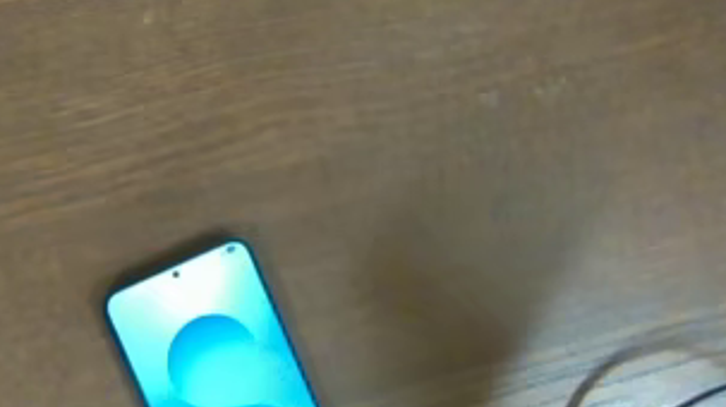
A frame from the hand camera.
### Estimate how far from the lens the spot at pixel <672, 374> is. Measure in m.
About 0.460 meters.

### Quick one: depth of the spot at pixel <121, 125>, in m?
About 0.359 meters.

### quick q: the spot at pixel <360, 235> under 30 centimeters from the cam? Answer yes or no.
No.

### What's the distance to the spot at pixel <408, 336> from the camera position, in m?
About 0.405 meters.

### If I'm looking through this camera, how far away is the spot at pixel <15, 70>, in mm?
About 343 millimeters.

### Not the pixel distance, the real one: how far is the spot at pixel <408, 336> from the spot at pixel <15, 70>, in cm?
About 23.3 centimeters.

